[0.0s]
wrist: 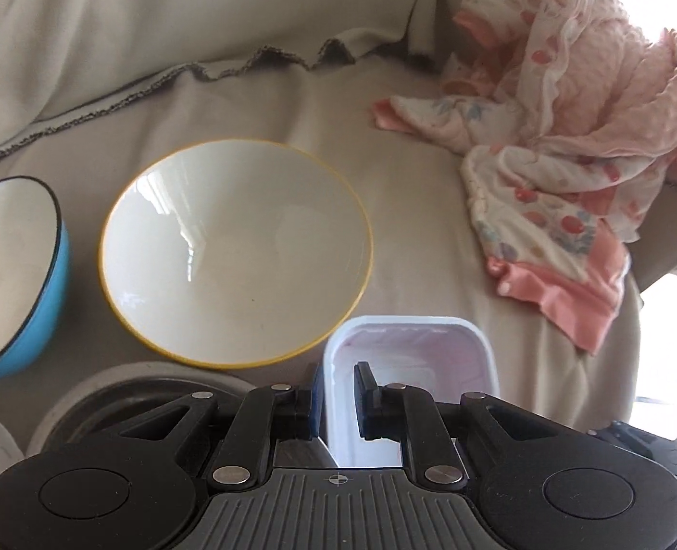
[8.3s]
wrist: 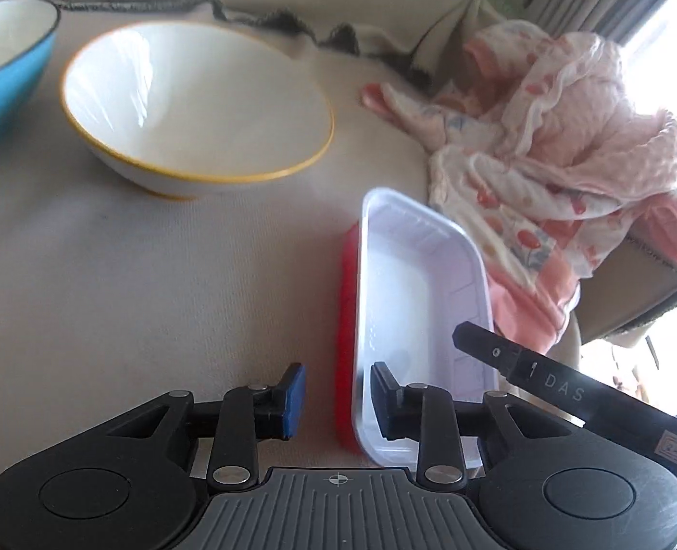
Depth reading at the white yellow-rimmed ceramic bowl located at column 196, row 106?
The camera is 205 mm from the white yellow-rimmed ceramic bowl located at column 196, row 106.

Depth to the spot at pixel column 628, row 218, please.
Somewhere near 352 mm.

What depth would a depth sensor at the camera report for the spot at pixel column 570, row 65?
Roughly 327 mm.

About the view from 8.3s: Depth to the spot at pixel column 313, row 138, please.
Its depth is about 188 mm.

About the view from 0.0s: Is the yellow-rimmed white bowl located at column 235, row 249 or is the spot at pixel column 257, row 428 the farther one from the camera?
The yellow-rimmed white bowl located at column 235, row 249 is the more distant one.

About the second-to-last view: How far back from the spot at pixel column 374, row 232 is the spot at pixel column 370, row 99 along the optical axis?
The gap is 112 mm.

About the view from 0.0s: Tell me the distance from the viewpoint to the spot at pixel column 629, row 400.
Looks like 278 mm.

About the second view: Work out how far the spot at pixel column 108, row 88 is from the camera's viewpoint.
It's 145 mm away.

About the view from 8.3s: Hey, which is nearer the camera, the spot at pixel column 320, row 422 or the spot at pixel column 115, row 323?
The spot at pixel column 115, row 323, by the look of it.

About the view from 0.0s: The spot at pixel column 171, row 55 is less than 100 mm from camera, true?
Nope

